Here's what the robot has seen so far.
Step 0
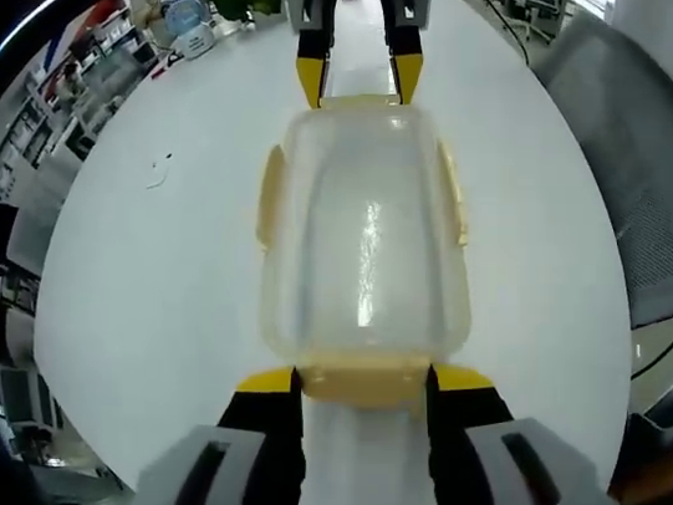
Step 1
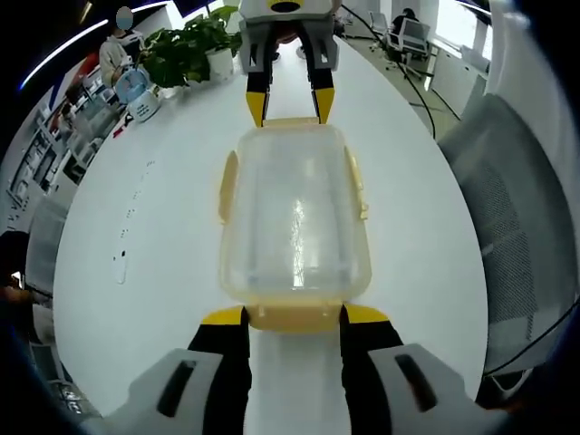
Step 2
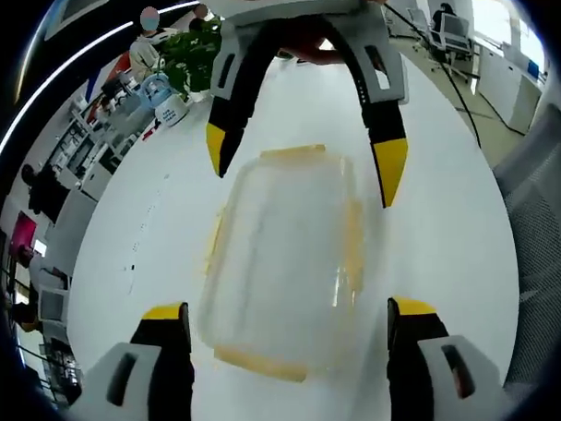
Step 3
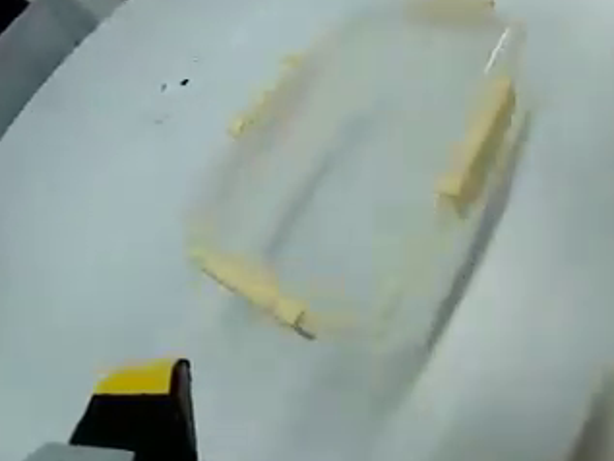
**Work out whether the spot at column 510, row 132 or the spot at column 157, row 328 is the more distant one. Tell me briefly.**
Farther: the spot at column 157, row 328

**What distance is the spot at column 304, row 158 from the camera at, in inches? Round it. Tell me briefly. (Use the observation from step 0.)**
It's 7in away.

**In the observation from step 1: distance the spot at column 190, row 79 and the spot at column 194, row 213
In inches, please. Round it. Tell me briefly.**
The distance is about 19in.

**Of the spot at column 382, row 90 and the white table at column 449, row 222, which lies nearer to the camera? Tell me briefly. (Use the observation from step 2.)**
I'd say the spot at column 382, row 90.

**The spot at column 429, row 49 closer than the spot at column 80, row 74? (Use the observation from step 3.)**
yes

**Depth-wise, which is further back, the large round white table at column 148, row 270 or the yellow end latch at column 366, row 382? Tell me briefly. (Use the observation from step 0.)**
The more distant is the large round white table.

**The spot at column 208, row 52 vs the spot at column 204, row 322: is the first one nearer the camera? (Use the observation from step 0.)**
no

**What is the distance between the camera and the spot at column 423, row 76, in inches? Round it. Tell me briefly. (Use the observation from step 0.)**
I'd say 11in.

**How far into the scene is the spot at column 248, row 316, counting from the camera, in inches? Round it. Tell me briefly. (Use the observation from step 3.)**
Estimated at 9in.

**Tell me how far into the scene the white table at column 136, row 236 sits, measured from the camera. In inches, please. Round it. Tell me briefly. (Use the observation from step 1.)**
Roughly 10in.

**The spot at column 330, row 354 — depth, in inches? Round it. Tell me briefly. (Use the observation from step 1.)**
Around 6in.

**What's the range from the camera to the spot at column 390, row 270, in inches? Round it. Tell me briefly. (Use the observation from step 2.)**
Its depth is about 6in.

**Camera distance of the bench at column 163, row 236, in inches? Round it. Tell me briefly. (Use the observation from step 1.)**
The bench at column 163, row 236 sits about 10in away.

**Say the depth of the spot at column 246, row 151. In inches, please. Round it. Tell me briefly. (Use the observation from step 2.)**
I'd say 13in.

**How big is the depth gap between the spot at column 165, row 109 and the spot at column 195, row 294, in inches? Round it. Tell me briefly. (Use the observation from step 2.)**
I'd say 12in.

